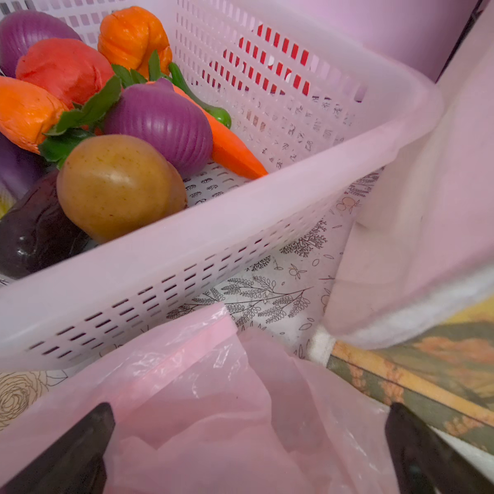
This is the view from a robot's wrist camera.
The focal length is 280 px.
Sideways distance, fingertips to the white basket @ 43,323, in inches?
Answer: I'd say 2.0in left.
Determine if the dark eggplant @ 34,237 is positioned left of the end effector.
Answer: yes
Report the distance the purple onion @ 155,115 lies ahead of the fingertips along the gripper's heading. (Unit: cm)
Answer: The purple onion @ 155,115: 13.5cm.
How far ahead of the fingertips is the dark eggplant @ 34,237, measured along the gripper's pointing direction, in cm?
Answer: The dark eggplant @ 34,237 is 7.6cm ahead.
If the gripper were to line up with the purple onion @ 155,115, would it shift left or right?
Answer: Looks like left.
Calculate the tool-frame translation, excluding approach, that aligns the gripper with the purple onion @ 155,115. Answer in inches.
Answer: Go 2.3in left and 3.3in up.
